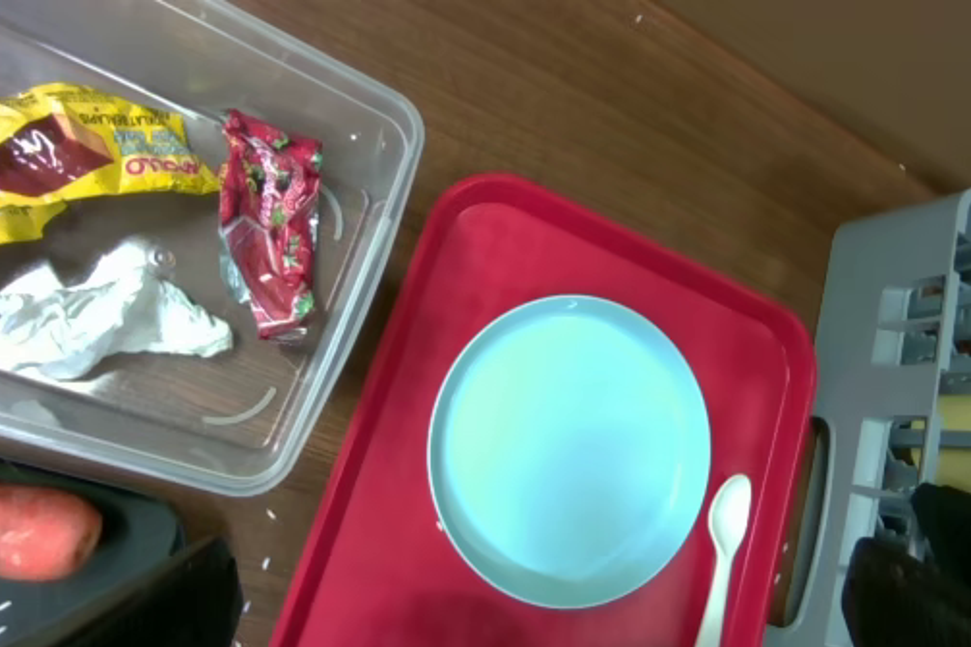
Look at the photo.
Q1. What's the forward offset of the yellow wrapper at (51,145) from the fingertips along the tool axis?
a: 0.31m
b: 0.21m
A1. b: 0.21m

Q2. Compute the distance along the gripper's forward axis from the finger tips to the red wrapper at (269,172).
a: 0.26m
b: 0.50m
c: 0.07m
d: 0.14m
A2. a: 0.26m

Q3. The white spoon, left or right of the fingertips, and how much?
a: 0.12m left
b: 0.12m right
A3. b: 0.12m right

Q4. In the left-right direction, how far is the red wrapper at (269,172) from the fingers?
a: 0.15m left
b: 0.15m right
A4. a: 0.15m left

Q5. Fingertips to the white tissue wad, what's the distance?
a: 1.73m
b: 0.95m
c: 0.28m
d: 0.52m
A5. c: 0.28m

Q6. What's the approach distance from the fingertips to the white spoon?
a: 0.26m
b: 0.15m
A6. a: 0.26m

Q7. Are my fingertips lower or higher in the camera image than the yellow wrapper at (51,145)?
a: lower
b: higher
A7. a: lower

